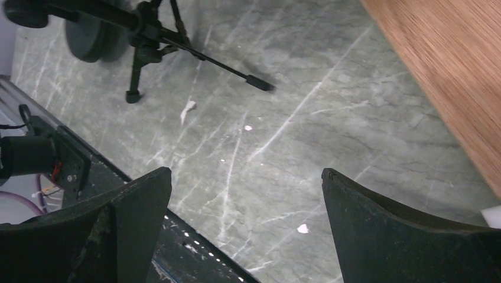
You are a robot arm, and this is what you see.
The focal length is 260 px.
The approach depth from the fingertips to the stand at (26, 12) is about 81 mm.
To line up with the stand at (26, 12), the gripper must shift left.
